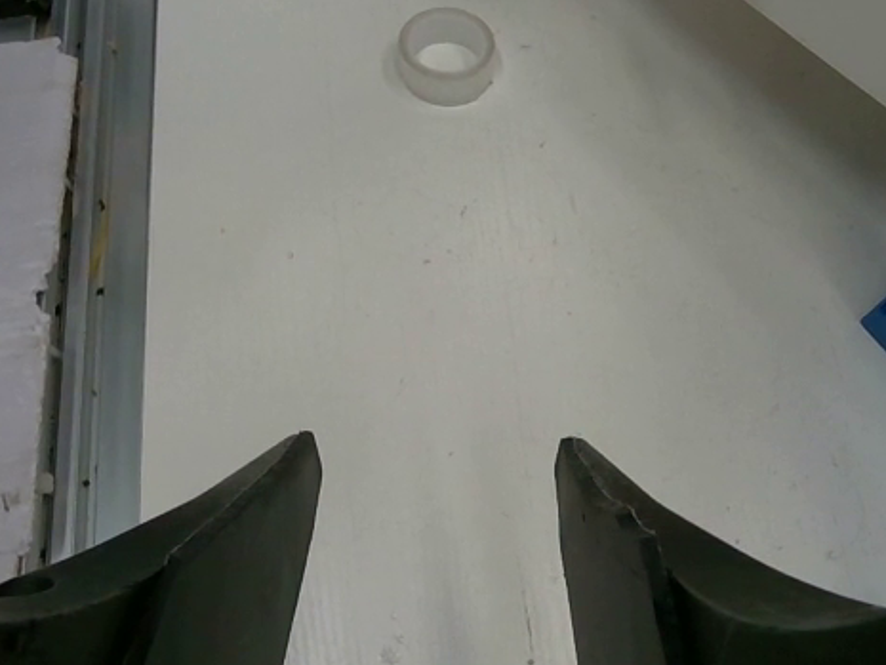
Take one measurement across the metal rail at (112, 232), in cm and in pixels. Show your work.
True span ~ 4.0 cm
Edges: (70, 230), (146, 234)
Span in pixels = sqrt((146 - 70)**2 + (234 - 230)**2) = 76 px
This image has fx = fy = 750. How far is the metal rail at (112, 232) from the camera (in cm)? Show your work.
Distance = focal length * true span / span in pixels = 750 * 4.0 / 76 = 39.5 cm
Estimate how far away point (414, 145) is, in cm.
38.4
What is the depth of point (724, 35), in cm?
41.1
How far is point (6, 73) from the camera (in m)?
0.404
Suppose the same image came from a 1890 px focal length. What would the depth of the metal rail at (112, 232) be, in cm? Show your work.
Distance = focal length * true span / span in pixels = 1890 * 4.0 / 76 = 99.5 cm
